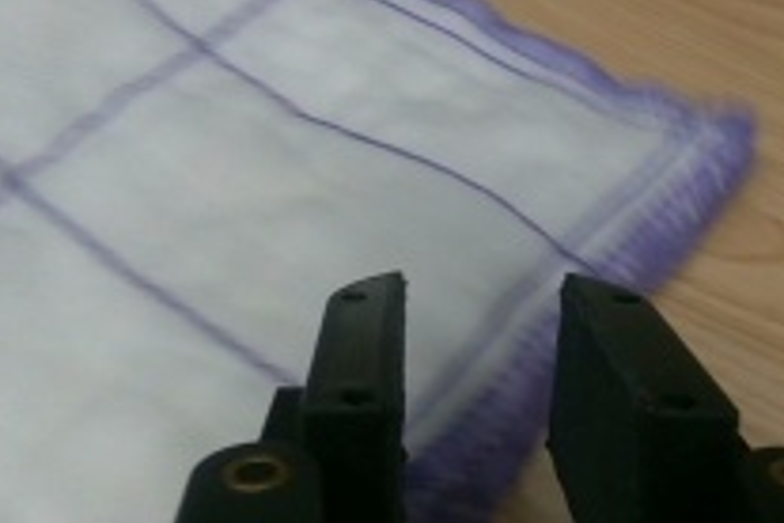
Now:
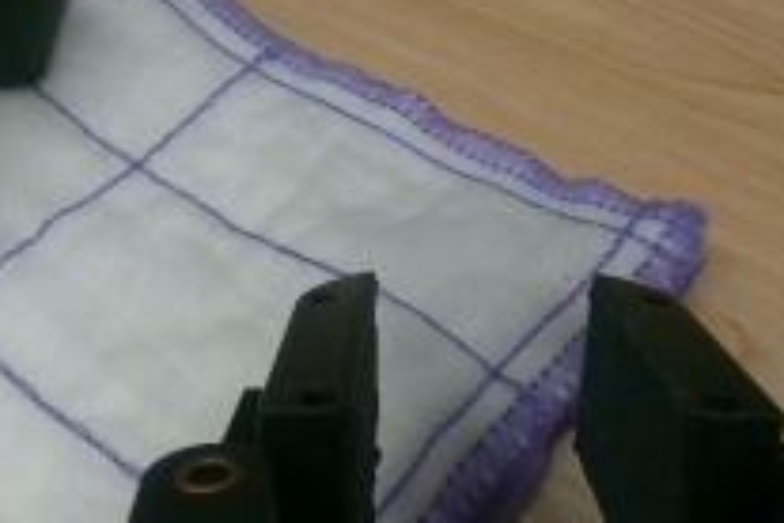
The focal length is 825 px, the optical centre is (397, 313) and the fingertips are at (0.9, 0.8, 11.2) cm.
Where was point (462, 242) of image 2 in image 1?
[529, 135]
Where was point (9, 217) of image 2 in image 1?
[78, 91]
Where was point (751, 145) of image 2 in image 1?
out of view
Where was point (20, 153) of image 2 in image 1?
[90, 30]
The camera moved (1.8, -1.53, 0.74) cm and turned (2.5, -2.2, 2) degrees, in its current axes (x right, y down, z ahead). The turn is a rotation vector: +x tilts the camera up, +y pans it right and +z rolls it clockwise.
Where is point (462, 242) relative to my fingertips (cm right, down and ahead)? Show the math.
Match in image 1: (529, 135)
Lens distortion: small
With the camera's turn undone = (529, 135) rotated by (-2.5, 2.2, -2) degrees = (555, 166)
Disparity in x = 555 - 462 = 93 px
Pixels from centre = 555 - 397 = 158 px
Depth = (focal length * move right - pixels from centre * move ahead) / disparity = (825 * 1.8 - 158 * 0.74) / 93 = (1485 - 116.92) / 93 = 1368.08 / 93 = 14.7 cm
Right of the camera = (x - centre x) * depth / focal length = (462 - 397) * 14.7 / 825 = 1.2 cm
Down from the camera = (y - centre y) * depth / focal length = (242 - 313) * 14.7 / 825 = -1.3 cm
From the fingertips = (right, down, depth) - fingertips = (1.2, -1.3, 14.7) - (0.9, 0.8, 11.2) = (0.3, -2.1, 3.5) cm
Between the fingers? no
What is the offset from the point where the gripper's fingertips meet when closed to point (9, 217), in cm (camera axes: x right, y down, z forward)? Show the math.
Match in image 1: (78, 91)
Lens distortion: small
With the camera's turn undone = (78, 91) rotated by (-2.5, 2.2, -2) degrees = (110, 142)
Disparity in x = 110 - 9 = 101 px
Pixels from centre = 110 - 397 = -287 px
Depth = (focal length * move right - pixels from centre * move ahead) / disparity = (825 * 1.8 - (-287) * 0.74) / 101 = (1485 - (-212.38)) / 101 = 1697.38 / 101 = 16.8 cm
Right of the camera = (x - centre x) * depth / focal length = (9 - 397) * 16.8 / 825 = -7.9 cm
Down from the camera = (y - centre y) * depth / focal length = (217 - 313) * 16.8 / 825 = -2.0 cm
From the fingertips = (right, down, depth) - fingertips = (-7.9, -2.0, 16.8) - (0.9, 0.8, 11.2) = (-8.8, -2.8, 5.6) cm
Between the fingers? no
